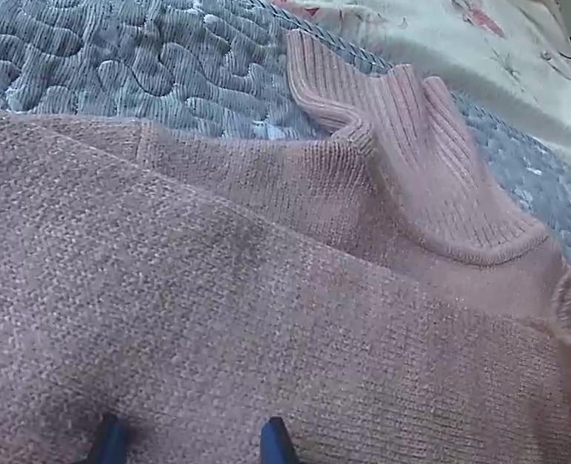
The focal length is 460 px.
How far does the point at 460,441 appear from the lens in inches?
6.20

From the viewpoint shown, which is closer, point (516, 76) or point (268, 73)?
point (268, 73)

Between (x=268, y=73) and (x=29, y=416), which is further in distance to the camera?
(x=268, y=73)

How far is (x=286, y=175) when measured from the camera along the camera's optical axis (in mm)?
199

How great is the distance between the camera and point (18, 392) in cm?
9.0

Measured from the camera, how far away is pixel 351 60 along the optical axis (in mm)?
325

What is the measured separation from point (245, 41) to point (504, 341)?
21.9 centimetres

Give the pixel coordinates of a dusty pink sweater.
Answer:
(227, 310)

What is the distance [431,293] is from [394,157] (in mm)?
102

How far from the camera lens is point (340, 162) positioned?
194mm

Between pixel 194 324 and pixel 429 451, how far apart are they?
0.099 meters

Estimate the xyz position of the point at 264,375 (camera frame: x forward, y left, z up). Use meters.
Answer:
(0.134, 0.006, -0.044)

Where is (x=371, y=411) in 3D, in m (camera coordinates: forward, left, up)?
(0.147, -0.032, -0.060)

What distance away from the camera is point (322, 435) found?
0.133 m

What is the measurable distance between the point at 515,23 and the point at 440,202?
75.1cm

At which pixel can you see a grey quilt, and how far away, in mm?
(13, 30), 172 mm

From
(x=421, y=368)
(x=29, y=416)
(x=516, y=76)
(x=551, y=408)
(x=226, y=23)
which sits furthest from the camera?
(x=516, y=76)

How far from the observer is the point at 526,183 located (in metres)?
0.348

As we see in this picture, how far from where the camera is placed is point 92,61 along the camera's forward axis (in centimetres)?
19.6
